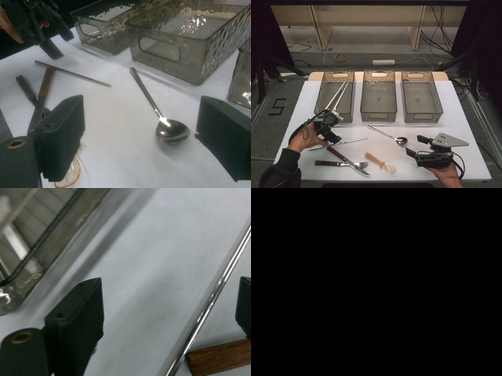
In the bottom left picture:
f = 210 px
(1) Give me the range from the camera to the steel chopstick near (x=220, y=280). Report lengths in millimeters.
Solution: 134 millimeters
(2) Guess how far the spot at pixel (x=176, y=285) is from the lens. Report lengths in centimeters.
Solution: 14 centimeters
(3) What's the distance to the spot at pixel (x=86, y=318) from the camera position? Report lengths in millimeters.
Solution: 79 millimeters
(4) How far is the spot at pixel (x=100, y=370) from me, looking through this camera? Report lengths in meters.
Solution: 0.15 meters
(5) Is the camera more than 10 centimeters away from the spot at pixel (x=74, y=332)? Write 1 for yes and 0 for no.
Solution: 0
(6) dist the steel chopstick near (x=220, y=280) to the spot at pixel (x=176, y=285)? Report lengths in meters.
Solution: 0.03 meters
